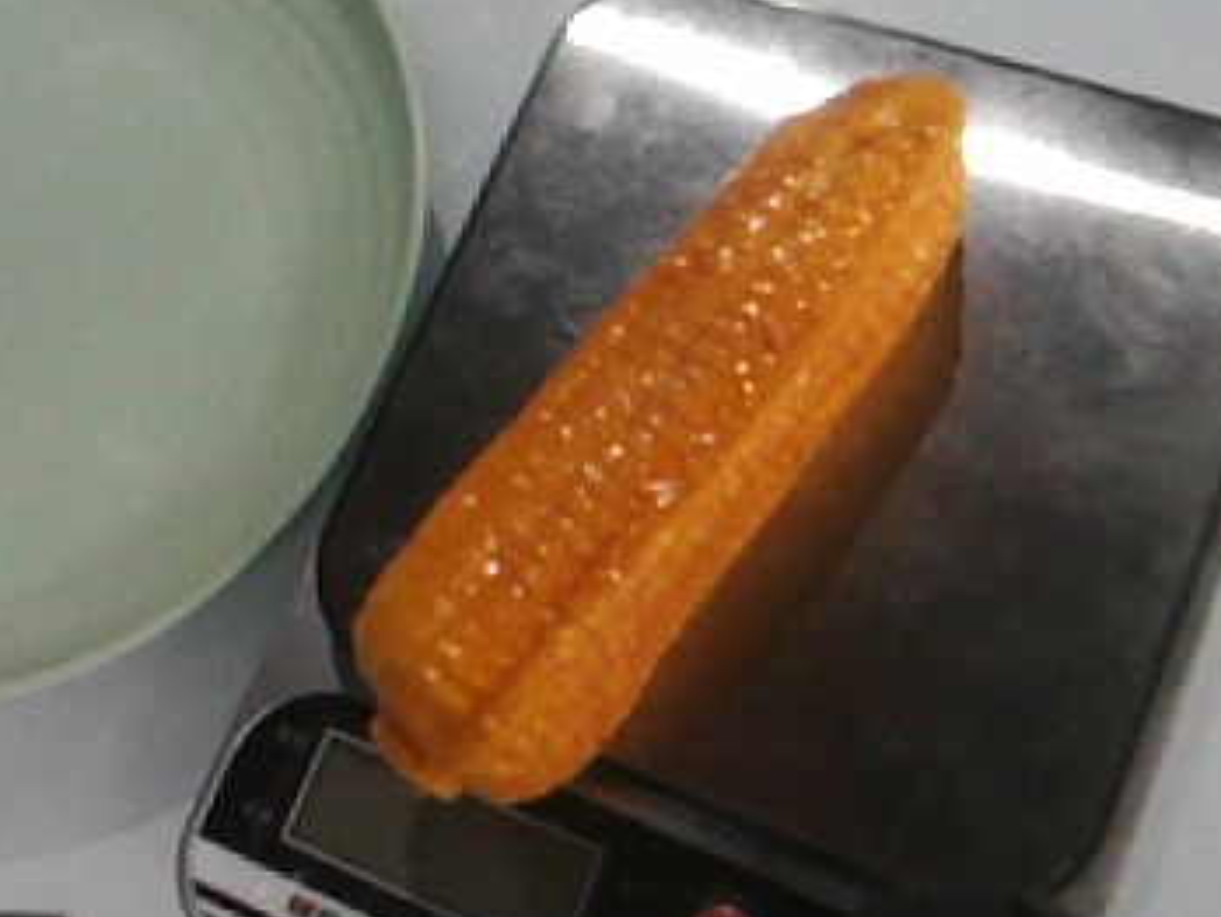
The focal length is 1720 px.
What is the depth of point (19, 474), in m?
0.353
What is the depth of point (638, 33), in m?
0.317
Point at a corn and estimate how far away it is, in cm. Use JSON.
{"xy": [540, 593], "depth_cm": 25.2}
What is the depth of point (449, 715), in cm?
25.2
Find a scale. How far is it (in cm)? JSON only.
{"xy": [911, 698], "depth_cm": 27.5}
